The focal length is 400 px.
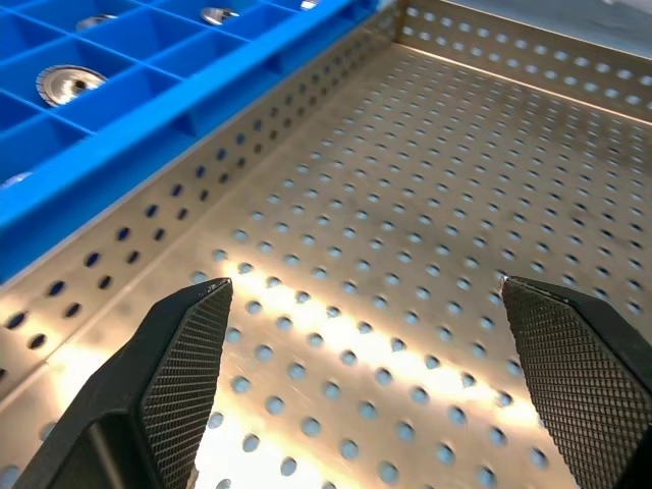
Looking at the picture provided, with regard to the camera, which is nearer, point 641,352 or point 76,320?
point 641,352

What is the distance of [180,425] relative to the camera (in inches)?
2.68

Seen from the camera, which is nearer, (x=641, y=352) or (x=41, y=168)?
(x=641, y=352)

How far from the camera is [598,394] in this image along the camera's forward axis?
67 mm

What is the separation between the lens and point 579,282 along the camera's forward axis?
8.72 inches

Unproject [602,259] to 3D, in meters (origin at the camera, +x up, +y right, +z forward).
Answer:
(-0.008, 0.166, 0.234)

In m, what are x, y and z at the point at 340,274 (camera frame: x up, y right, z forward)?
(-0.015, 0.011, 0.211)

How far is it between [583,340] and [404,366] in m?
0.116

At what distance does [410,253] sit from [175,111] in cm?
14.1

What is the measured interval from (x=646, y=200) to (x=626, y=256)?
0.065 meters

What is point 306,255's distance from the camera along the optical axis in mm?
217

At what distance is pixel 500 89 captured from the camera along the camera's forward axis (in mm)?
354

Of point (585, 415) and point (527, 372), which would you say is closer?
point (585, 415)

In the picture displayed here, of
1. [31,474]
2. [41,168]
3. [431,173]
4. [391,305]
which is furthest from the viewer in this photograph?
[431,173]

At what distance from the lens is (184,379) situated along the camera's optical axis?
0.070m

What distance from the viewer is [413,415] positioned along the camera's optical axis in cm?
16.7

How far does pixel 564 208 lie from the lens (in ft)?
0.853

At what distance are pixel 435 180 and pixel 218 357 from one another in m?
0.214

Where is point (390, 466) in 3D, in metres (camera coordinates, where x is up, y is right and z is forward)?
(-0.085, 0.027, 0.154)

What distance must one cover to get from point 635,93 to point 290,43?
0.289 meters

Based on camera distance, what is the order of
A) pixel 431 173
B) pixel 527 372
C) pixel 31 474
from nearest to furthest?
pixel 31 474 < pixel 527 372 < pixel 431 173

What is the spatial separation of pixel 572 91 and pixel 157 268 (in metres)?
0.370

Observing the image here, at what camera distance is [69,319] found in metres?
0.168
